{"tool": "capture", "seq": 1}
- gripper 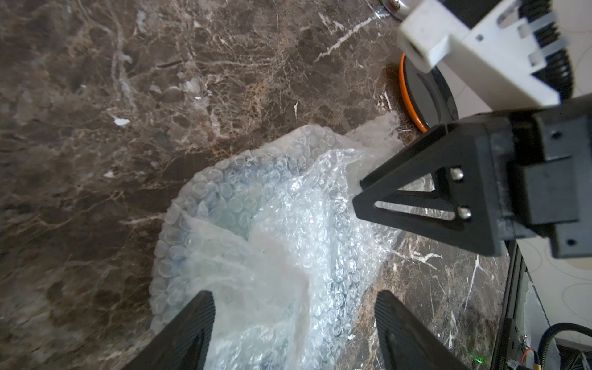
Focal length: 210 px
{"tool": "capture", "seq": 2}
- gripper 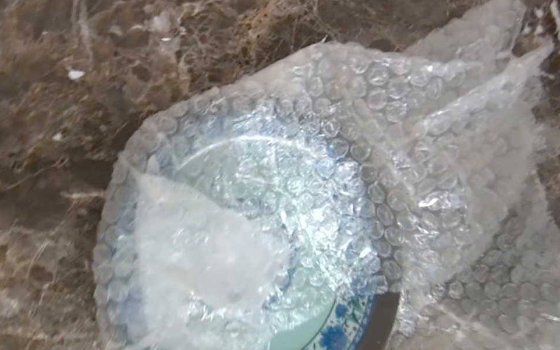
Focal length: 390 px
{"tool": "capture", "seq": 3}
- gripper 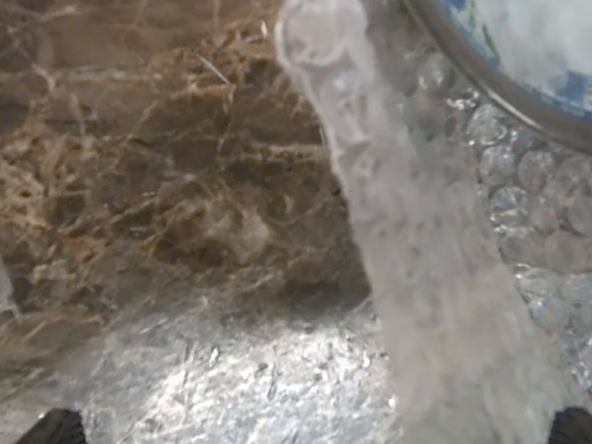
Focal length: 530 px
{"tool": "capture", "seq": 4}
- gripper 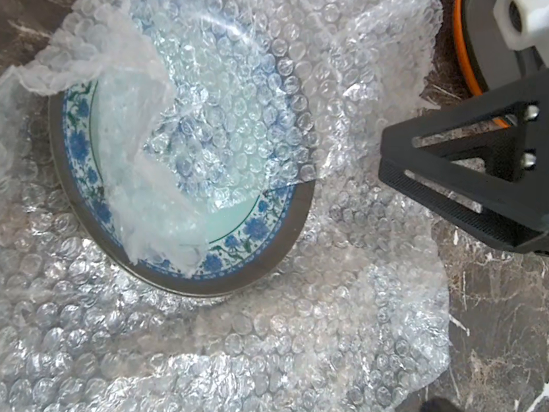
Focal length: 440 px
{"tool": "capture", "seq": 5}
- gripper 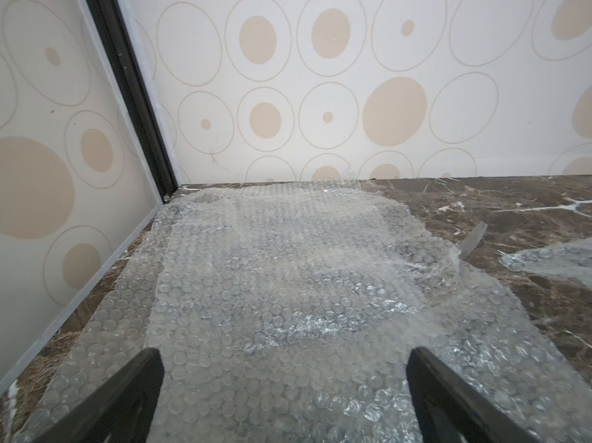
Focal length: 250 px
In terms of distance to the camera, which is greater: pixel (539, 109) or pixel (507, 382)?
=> Pixel (539, 109) is more distant.
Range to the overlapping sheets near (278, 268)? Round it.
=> That's 11 inches.
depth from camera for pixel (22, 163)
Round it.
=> Depth: 10 inches.
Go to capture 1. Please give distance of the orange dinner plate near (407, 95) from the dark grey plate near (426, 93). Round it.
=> About 3 inches apart.
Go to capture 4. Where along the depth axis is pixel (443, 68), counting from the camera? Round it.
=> Maybe 16 inches.
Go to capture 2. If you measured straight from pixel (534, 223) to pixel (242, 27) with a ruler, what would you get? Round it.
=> About 8 inches.
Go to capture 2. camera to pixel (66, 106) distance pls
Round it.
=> Pixel (66, 106) sits about 7 inches away.
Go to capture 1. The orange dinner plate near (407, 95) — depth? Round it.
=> I'd say 12 inches.
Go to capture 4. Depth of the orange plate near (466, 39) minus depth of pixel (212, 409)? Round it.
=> Depth difference is 6 inches.
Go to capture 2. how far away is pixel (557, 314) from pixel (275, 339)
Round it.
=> I get 7 inches.
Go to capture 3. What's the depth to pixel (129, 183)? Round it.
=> Roughly 4 inches.
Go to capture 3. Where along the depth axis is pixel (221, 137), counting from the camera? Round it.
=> Roughly 5 inches.
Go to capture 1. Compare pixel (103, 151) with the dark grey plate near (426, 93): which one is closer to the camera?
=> Should be pixel (103, 151).
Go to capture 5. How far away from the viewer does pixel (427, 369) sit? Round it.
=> Depth: 3 inches.
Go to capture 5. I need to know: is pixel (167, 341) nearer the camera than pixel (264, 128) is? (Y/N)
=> Y
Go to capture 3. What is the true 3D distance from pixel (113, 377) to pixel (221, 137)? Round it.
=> Best guess: 2 inches.
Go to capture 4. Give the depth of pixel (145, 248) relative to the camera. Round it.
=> It's roughly 8 inches from the lens.
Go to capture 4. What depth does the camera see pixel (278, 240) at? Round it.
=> Looks like 10 inches.
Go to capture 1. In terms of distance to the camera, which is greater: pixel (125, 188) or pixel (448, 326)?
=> Pixel (448, 326) is the farther one.
